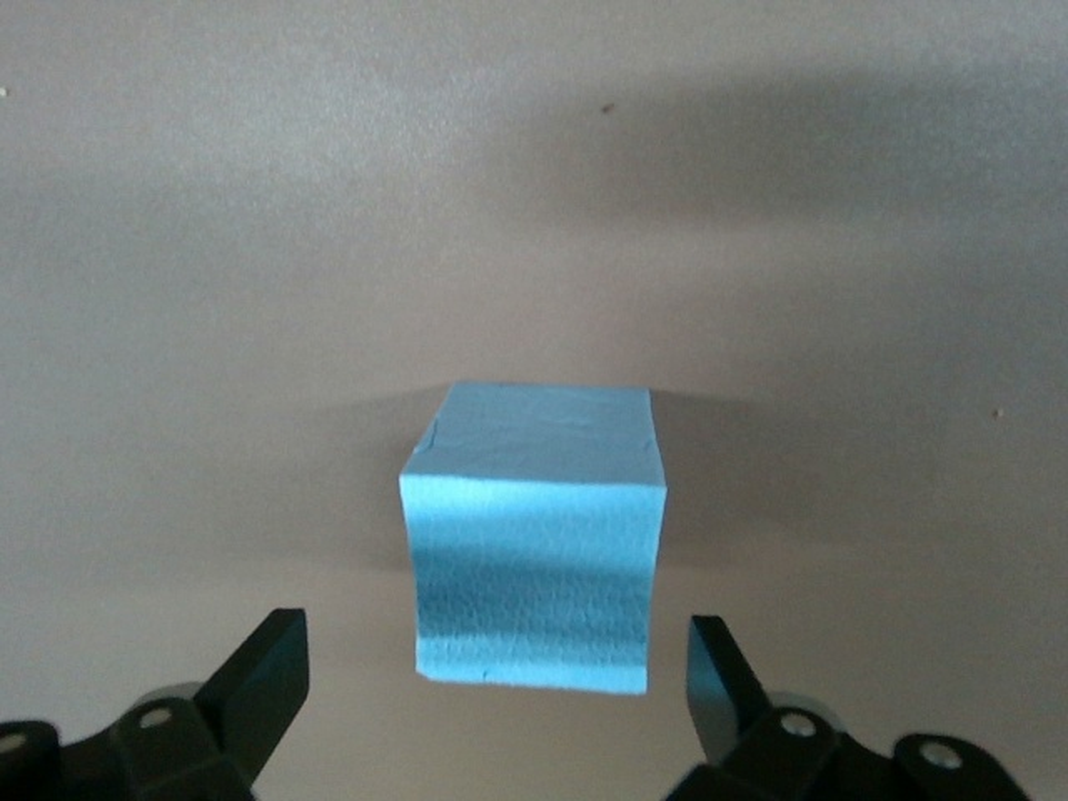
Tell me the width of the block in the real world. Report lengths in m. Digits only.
0.054

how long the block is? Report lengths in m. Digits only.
0.079

